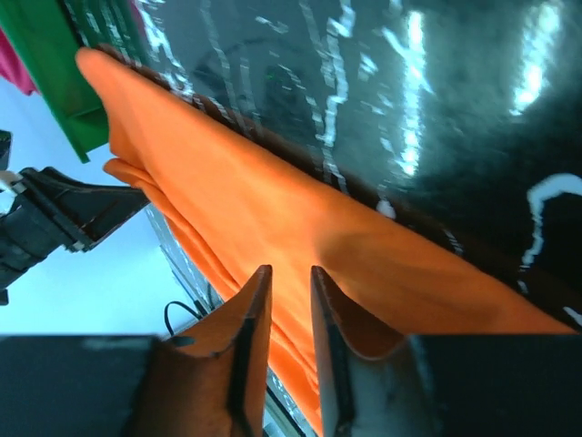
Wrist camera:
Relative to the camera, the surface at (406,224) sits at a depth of 104 mm.
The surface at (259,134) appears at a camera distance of 152 mm.
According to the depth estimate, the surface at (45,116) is 619 mm from the camera.
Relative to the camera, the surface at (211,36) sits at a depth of 145 mm.
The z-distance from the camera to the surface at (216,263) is 283 mm.
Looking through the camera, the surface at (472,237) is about 87 mm away.
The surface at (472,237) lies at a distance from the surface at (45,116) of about 743 mm.
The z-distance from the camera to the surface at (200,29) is 150 mm.
